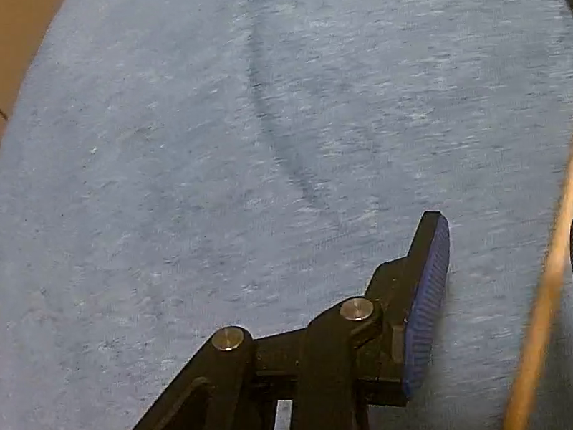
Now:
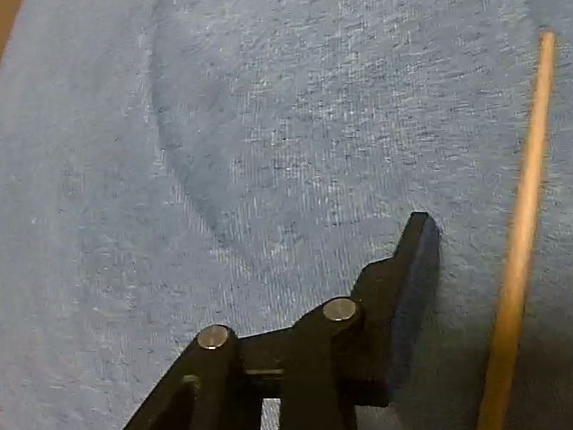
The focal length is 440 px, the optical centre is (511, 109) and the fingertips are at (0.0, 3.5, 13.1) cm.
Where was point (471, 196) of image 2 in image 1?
[525, 200]
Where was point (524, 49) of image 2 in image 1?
[570, 99]
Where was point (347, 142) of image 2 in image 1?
[435, 142]
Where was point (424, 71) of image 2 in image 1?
[496, 101]
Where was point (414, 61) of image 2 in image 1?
[489, 92]
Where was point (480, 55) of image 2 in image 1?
[538, 97]
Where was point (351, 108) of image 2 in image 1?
[439, 117]
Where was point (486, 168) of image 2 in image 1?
[538, 181]
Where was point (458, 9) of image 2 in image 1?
[522, 60]
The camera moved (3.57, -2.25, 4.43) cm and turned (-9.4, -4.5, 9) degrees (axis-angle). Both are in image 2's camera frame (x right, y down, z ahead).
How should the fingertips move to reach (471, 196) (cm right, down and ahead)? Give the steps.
Same point in image 1: (525, 200)
Lens distortion: small
Corrected for the turn = (525, 200) rotated by (9.4, 4.5, -9) degrees = (567, 121)
Disparity in x = 567 - 471 = 96 px
Pixels from centre = 567 - 511 = 56 px
Depth = (focal length * move right - pixels from centre * move ahead) / disparity = (440 * 3.57 - 56 * 4.43) / 96 = (1570.8 - 248.08) / 96 = 1322.72 / 96 = 13.8 cm
Right of the camera = (x - centre x) * depth / focal length = (471 - 511) * 13.8 / 440 = -1.3 cm
Down from the camera = (y - centre y) * depth / focal length = (196 - 109) * 13.8 / 440 = 2.7 cm
From the fingertips = (right, down, depth) - fingertips = (-1.3, 2.7, 13.8) - (0.0, 3.5, 13.1) = (-1.3, -0.8, 0.7) cm
Between the fingers? maybe
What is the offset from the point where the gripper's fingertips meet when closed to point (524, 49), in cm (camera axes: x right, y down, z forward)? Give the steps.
Same point in image 1: (570, 99)
Lens distortion: small
Corrected for the turn = (570, 99) rotated by (9.4, 4.5, -9) degrees = (599, 13)
Disparity in x = 599 - 524 = 75 px
Pixels from centre = 599 - 511 = 88 px
Depth = (focal length * move right - pixels from centre * move ahead) / disparity = (440 * 3.57 - 88 * 4.43) / 75 = (1570.8 - 389.84) / 75 = 1180.96 / 75 = 15.7 cm
Right of the camera = (x - centre x) * depth / focal length = (524 - 511) * 15.7 / 440 = 0.5 cm
Down from the camera = (y - centre y) * depth / focal length = (49 - 109) * 15.7 / 440 = -2.1 cm
From the fingertips = (right, down, depth) - fingertips = (0.5, -2.1, 15.7) - (0.0, 3.5, 13.1) = (0.5, -5.6, 2.6) cm
Between the fingers? no
